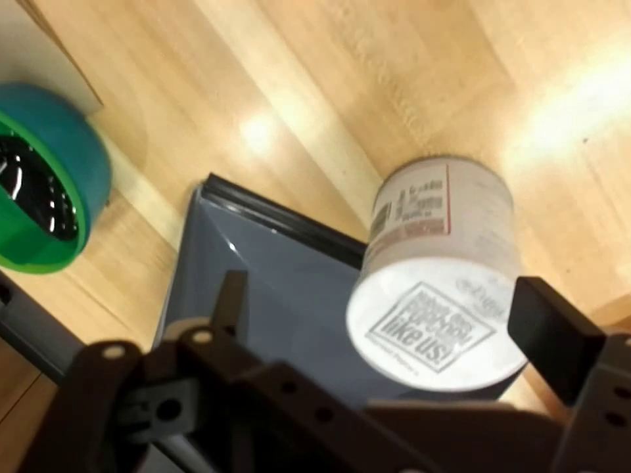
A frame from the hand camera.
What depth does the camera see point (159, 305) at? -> 15.3 in or so.
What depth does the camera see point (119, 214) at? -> 13.3 in or so.
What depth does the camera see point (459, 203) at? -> 8.7 in or so.
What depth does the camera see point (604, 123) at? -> 9.1 in or so.
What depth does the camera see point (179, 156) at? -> 11.7 in or so.
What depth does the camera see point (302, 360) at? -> 14.9 in or so.
